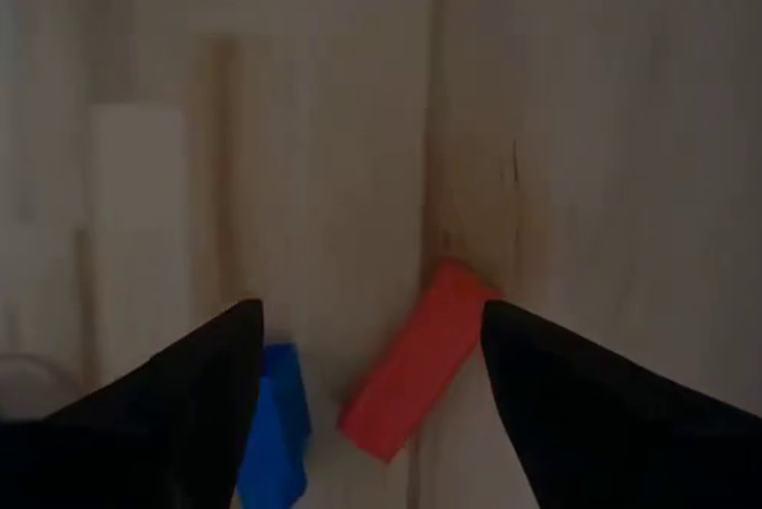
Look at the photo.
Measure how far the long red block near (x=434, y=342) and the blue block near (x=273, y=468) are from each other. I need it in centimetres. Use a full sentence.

The direct distance between the long red block near (x=434, y=342) and the blue block near (x=273, y=468) works out to 7cm.

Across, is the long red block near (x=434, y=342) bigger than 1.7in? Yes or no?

No

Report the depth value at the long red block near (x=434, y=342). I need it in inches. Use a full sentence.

The distance from the camera to the long red block near (x=434, y=342) is 7in.

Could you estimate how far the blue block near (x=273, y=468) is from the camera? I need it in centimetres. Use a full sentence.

From the lens, the blue block near (x=273, y=468) is about 17cm away.

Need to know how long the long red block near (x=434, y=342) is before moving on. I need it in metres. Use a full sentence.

The estimated length of the long red block near (x=434, y=342) is 0.08m.

